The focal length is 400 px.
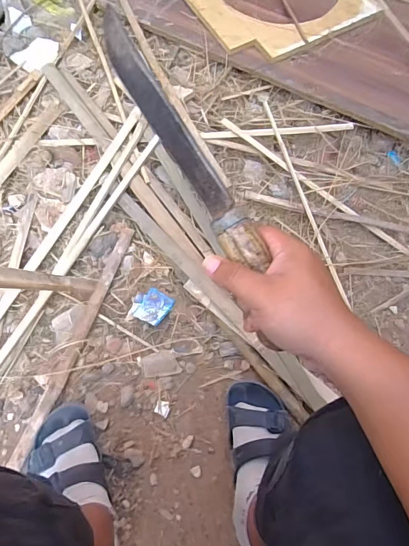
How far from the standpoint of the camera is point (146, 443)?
2.423 ft

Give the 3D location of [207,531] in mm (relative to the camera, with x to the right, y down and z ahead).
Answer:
(6, 444, 684)

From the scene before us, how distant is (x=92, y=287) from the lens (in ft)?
2.71

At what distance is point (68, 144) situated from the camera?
926mm

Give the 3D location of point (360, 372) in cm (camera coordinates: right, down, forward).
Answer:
(10.8, 6.8, 27.4)

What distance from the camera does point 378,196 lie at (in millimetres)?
921

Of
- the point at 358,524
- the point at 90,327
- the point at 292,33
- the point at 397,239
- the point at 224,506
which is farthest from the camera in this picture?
the point at 292,33

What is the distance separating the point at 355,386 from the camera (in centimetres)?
27.8

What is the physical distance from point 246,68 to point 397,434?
3.070 feet

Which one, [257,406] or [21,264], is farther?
[21,264]

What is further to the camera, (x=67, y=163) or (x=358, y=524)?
(x=67, y=163)

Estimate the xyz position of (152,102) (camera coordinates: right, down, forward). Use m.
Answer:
(-0.046, -0.150, 0.349)

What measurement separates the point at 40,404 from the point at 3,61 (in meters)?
0.82

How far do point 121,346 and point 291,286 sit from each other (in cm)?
57.4

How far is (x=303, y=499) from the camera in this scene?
0.37 meters

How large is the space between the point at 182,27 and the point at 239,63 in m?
0.18

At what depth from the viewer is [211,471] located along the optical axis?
72.1 centimetres

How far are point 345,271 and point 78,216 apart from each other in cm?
58.7

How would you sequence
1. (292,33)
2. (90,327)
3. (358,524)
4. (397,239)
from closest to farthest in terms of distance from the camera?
(358,524) → (90,327) → (397,239) → (292,33)

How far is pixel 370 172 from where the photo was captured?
3.062 ft

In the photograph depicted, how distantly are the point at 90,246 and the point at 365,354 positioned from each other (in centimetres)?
68.1

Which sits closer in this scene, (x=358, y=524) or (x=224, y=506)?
(x=358, y=524)

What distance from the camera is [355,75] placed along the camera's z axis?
0.97m
